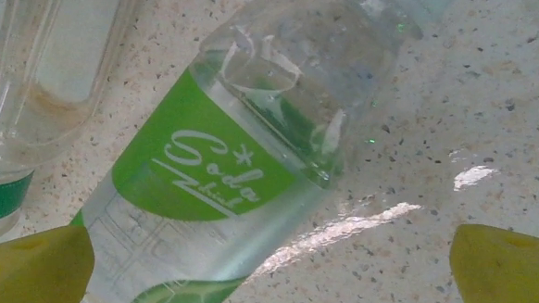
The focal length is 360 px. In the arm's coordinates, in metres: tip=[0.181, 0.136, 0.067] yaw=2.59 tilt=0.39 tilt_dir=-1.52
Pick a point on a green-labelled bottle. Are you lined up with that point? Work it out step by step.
Green-labelled bottle: at (208, 171)
Going straight down, the gripper lands at: (273, 238)
Gap right in the image: about -0.016 m
Gap up in the image: about 0.018 m
Image right, in the arm's axes = (cos(yaw), sin(yaw)) = (cos(2.59), sin(2.59)) = (-0.852, 0.524)
Image up, in the arm's axes = (-sin(yaw), cos(yaw)) = (-0.524, -0.852)
Move = gap right * image right + gap up * image up = -0.016 * (-0.852, 0.524) + 0.018 * (-0.524, -0.852) = (0.004, -0.024) m
Goal = tip + move = (0.181, 0.136) + (0.004, -0.024) = (0.185, 0.112) m
Length of the move = sqrt(0.004^2 + (-0.024)^2) = 0.024 m
Lined up (within 0.02 m)? 0.024 >= 0.02, so no
